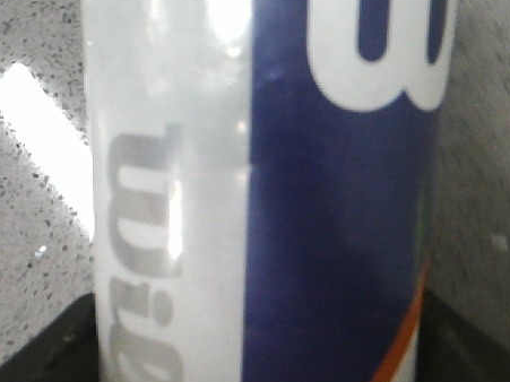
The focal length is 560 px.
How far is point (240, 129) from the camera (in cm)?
9.0
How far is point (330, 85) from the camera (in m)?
0.090
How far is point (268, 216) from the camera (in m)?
0.091
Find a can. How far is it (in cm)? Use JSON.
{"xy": [267, 55], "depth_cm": 8.8}
